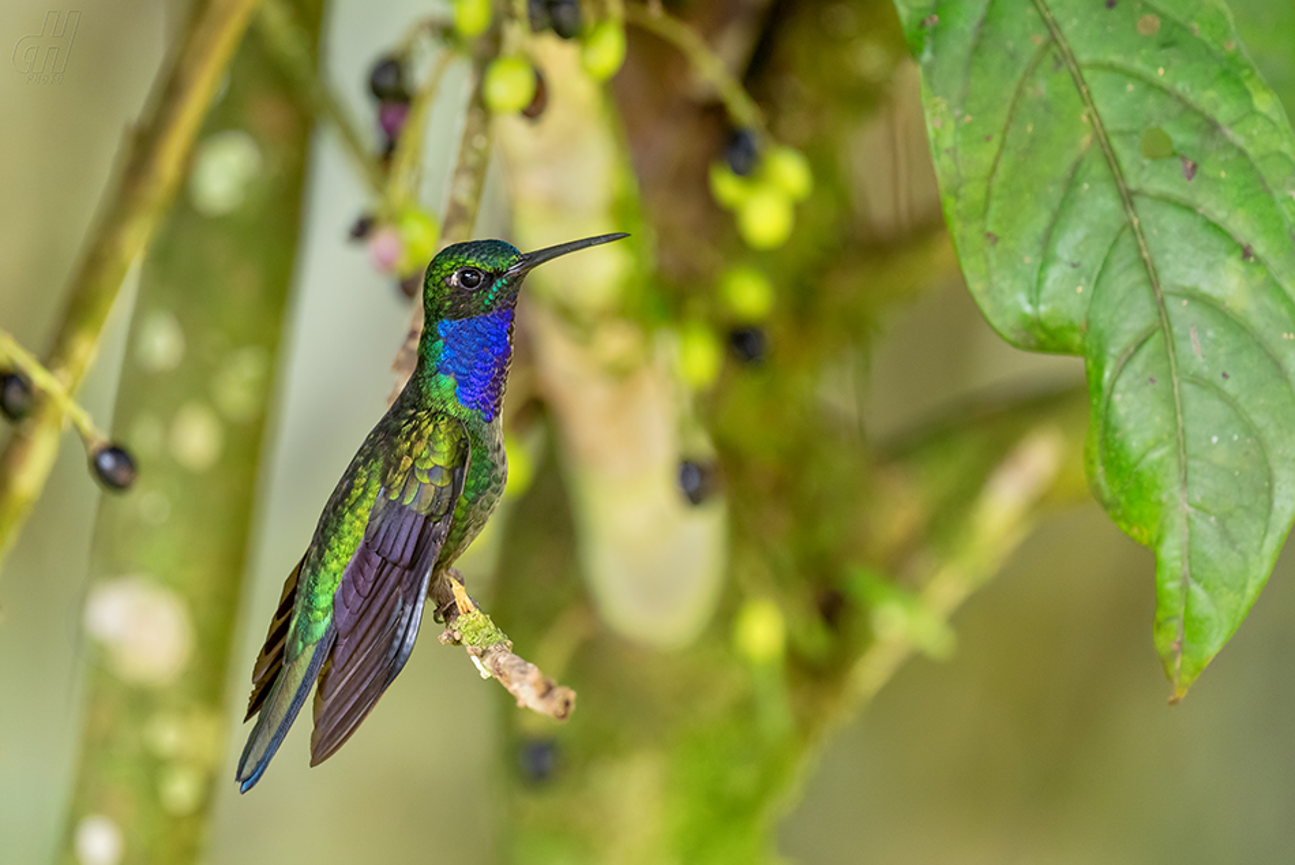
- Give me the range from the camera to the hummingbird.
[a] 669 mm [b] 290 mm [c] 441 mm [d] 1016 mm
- b
